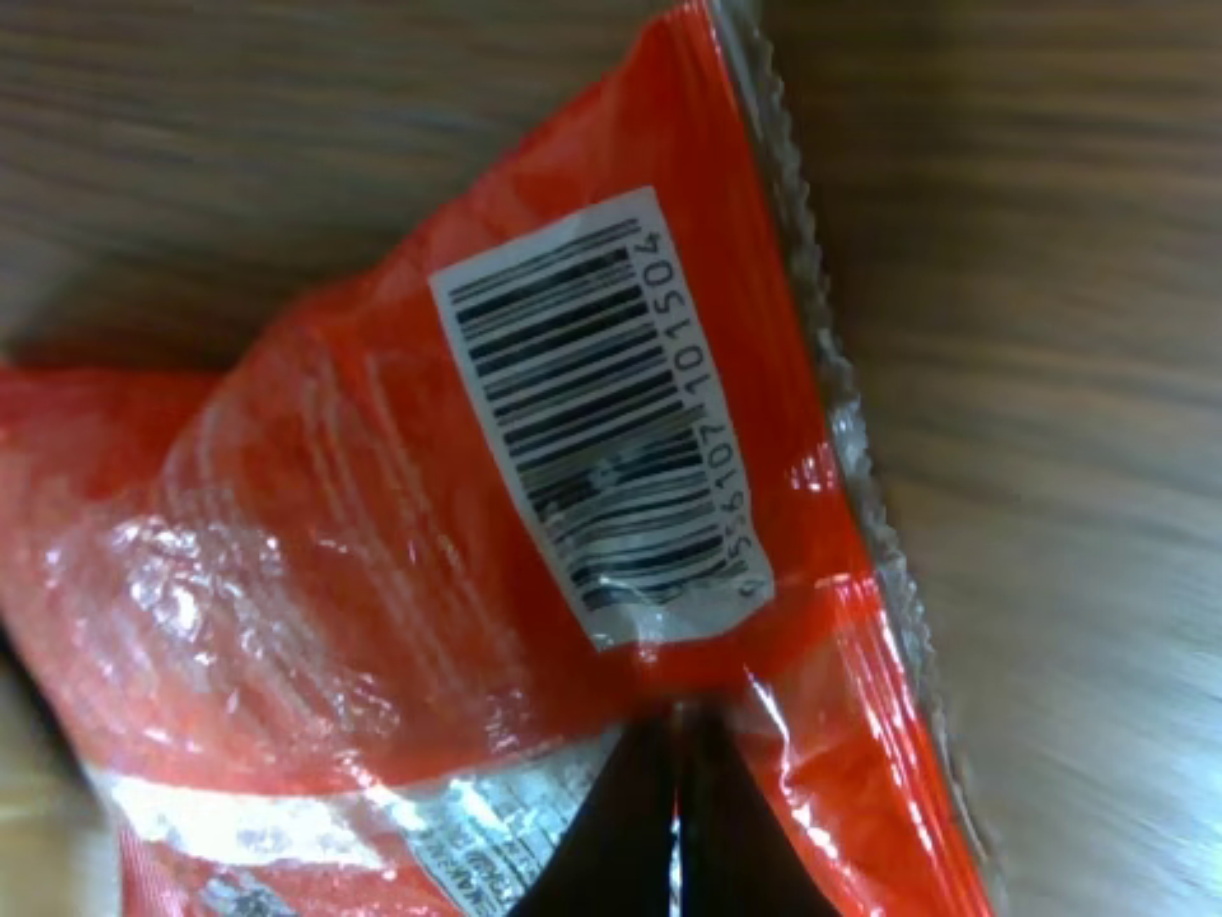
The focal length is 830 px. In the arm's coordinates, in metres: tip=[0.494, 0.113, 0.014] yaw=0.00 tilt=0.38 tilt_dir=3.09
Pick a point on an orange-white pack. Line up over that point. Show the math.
Orange-white pack: at (367, 559)
Spot straight below the gripper: (734, 650)
Gap right in the picture ≈ -0.040 m
Gap up in the picture ≈ 0.018 m
Picture right, in the arm's axes = (cos(yaw), sin(yaw)) = (cos(0.00), sin(0.00)) = (1.000, 0.000)
Picture up, in the arm's axes = (-sin(yaw), cos(yaw)) = (0.000, 1.000)
Move = gap right × picture right + gap up × picture up = -0.040 × (1.000, 0.000) + 0.018 × (0.000, 1.000) = (-0.040, 0.018) m
New position = tip + move = (0.494, 0.113) + (-0.040, 0.018) = (0.454, 0.131) m
Length of the move = √((-0.040)² + 0.018²) = 0.044 m
Lined up before the move (within 0.02 m)? 0.044 ≥ 0.02, so no
